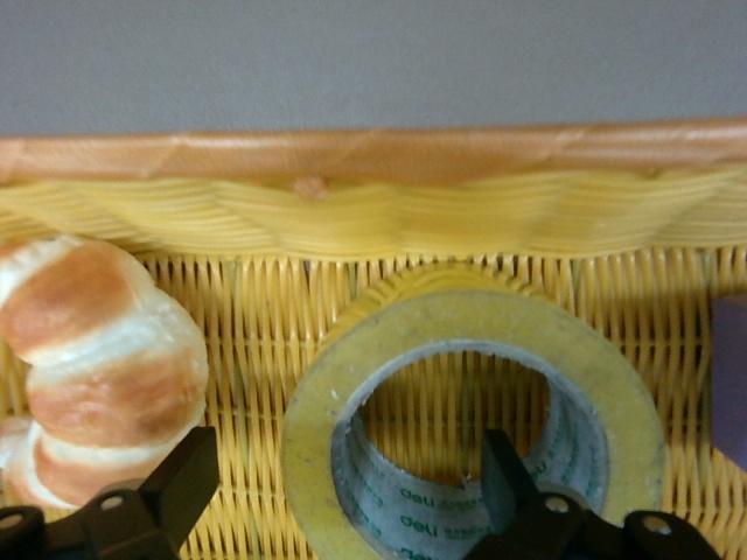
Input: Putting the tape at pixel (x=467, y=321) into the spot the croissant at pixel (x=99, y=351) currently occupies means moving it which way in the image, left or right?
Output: left
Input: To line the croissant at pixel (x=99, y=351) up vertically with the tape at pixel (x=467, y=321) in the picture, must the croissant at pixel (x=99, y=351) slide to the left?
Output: no
